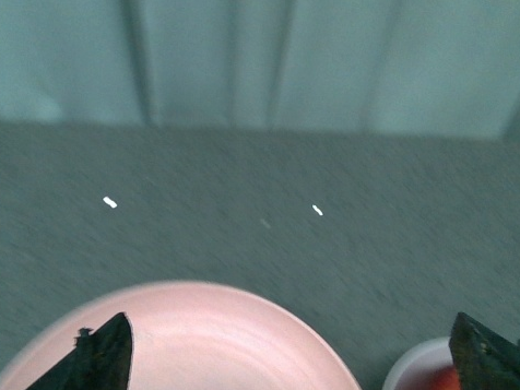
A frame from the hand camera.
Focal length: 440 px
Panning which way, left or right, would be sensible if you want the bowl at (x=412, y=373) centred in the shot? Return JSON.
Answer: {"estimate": "right"}
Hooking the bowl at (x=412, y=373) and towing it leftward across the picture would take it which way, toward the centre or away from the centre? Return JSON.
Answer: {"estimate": "toward the centre"}
